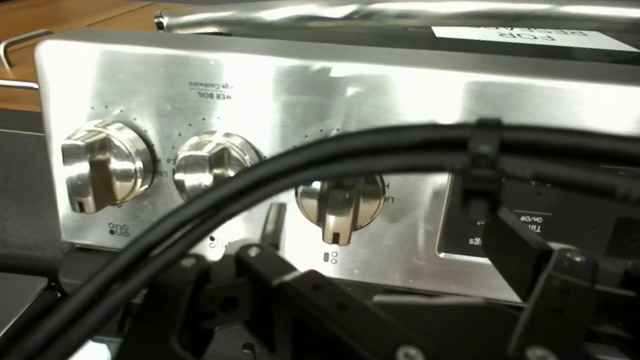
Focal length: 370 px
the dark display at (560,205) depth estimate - 20.5 cm
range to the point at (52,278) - 39.0 cm
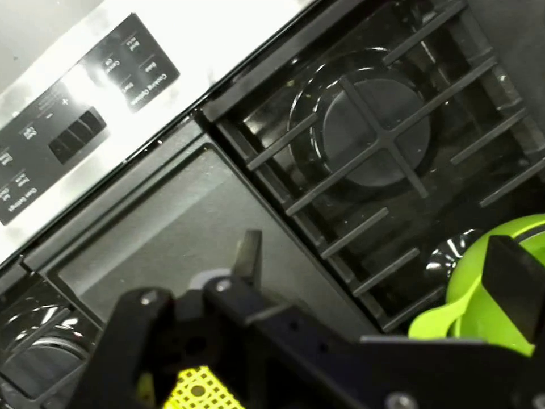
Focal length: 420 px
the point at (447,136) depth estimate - 42.4 cm
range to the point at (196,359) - 11.5 cm
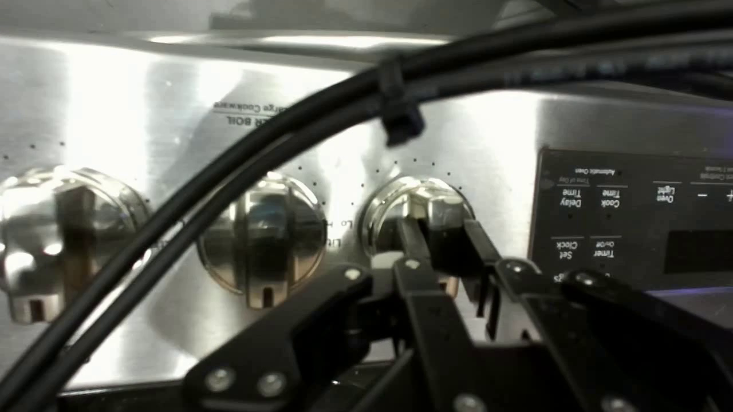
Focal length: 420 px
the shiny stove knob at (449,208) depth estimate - 16.8 cm
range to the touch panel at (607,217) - 22.7 cm
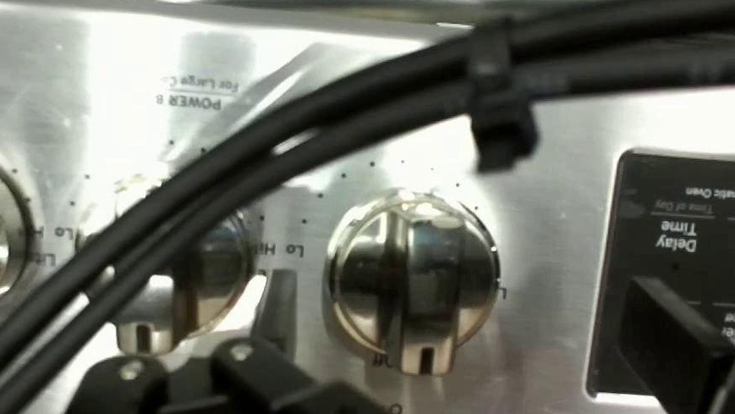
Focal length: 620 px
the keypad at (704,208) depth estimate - 19.8 cm
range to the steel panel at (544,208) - 19.6 cm
